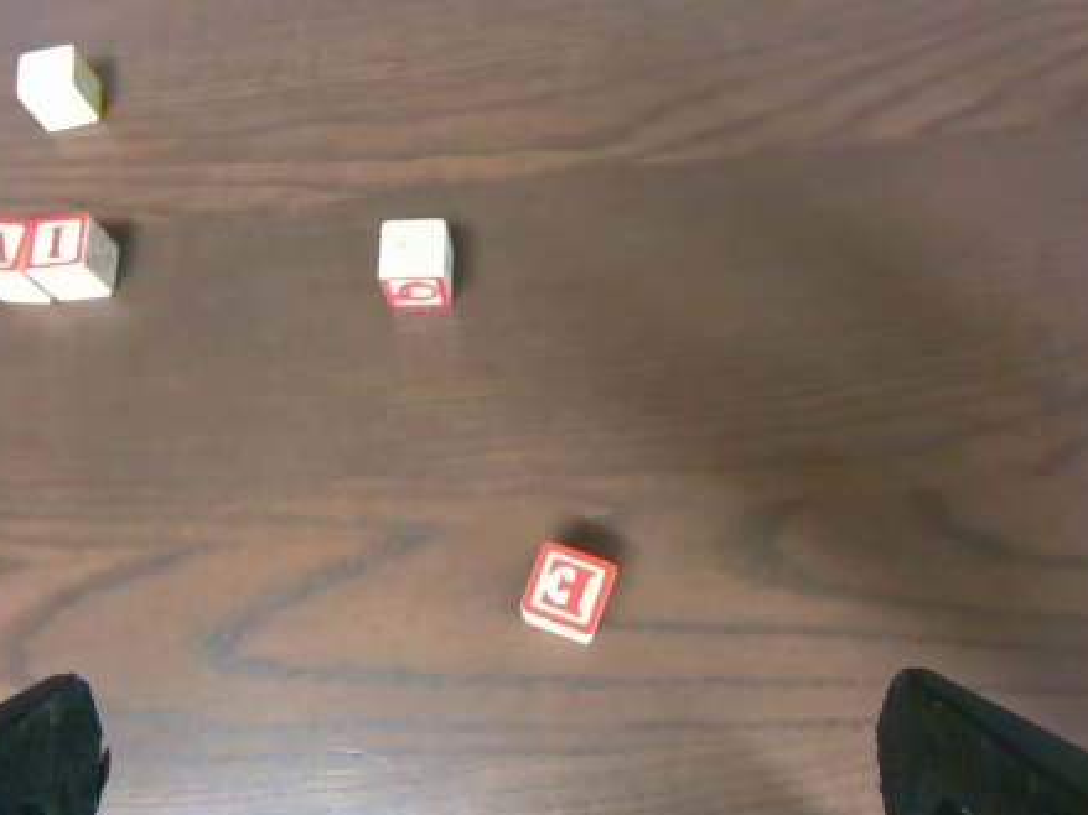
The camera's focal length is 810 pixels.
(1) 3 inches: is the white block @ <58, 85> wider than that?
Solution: No
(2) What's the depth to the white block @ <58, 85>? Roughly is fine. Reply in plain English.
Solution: Measured from the camera, the white block @ <58, 85> is 43 centimeters away.
